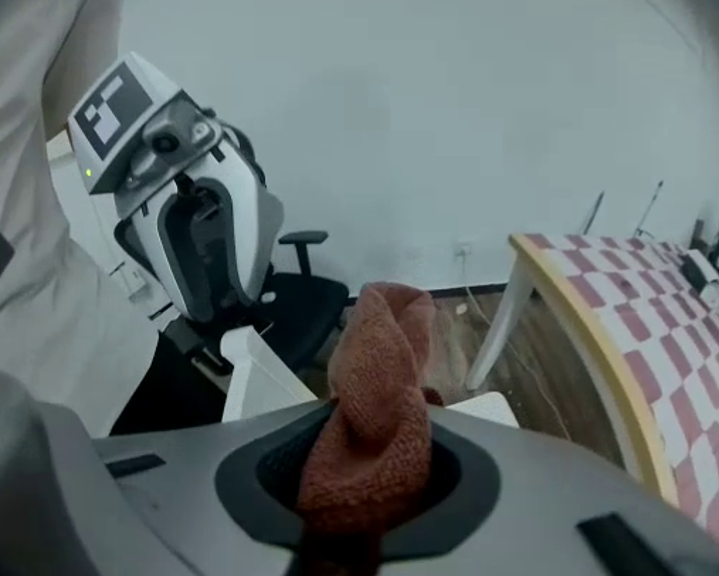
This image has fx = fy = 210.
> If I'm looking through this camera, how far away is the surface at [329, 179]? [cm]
89.6
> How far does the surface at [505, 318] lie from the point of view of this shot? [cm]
55.7
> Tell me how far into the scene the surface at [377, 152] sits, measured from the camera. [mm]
816
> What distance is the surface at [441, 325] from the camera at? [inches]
46.0
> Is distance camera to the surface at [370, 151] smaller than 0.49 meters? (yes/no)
no
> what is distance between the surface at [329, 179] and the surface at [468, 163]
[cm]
63.0
